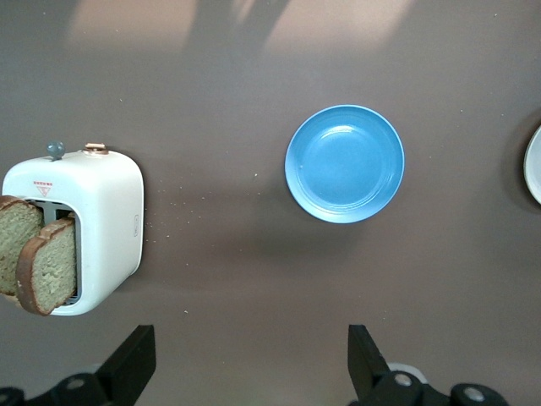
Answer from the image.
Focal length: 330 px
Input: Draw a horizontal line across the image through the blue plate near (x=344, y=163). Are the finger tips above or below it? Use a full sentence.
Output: The finger tips appear below the blue plate near (x=344, y=163) in the image.
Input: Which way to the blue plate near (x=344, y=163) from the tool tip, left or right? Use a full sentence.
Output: In the photo, the blue plate near (x=344, y=163) is found to the right of the gripper.
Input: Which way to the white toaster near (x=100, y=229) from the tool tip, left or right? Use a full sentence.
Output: In the photo, the white toaster near (x=100, y=229) is found to the left of the gripper.
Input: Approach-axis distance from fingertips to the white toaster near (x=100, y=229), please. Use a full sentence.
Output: Looking down the gripper's axis, the fingertips are behind the white toaster near (x=100, y=229) by 28.0 centimetres.
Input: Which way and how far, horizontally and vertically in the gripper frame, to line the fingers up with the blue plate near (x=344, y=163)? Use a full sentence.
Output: To center the blue plate near (x=344, y=163) on the tool axis, the gripper moves 13.2 centimetres right and 10.0 centimetres up.
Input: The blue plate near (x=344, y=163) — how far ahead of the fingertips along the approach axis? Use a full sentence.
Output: Projected onto the approach axis, the distance from the fingertips to the blue plate near (x=344, y=163) comes to 41.1 centimetres.
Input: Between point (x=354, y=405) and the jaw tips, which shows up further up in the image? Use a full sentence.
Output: In the image, the jaw tips appear further up.
